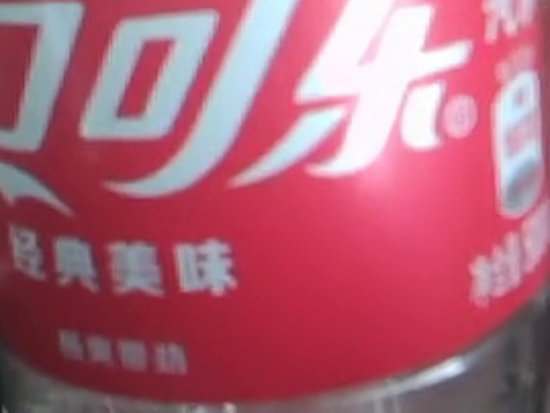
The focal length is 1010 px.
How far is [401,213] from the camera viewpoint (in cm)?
8.9

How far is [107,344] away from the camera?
0.094 metres

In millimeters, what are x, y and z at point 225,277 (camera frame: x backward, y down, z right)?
(-88, 6, -4)

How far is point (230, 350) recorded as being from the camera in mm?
90

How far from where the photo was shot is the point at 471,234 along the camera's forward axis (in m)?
0.094

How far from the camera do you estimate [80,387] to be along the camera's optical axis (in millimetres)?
98

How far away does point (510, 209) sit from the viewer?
97 mm

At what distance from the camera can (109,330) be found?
93 mm

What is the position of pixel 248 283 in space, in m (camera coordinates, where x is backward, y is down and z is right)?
(-0.088, 0.007, -0.002)

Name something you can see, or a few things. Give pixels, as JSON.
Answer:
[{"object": "bottle", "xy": [227, 109]}]

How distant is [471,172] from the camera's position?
9.2 centimetres
